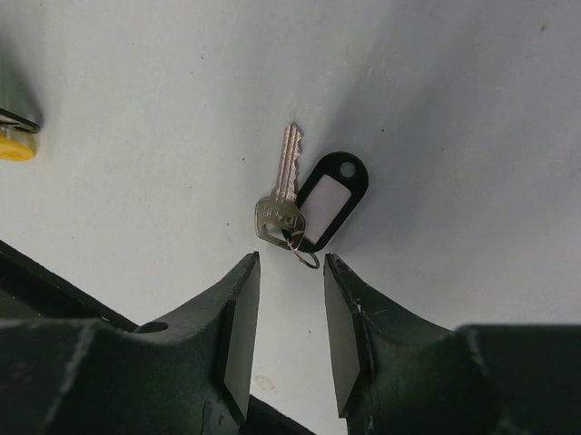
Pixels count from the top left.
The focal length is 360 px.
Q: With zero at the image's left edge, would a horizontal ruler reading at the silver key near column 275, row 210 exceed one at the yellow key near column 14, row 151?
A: yes
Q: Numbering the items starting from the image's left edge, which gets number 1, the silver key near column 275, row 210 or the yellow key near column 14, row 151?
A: the yellow key
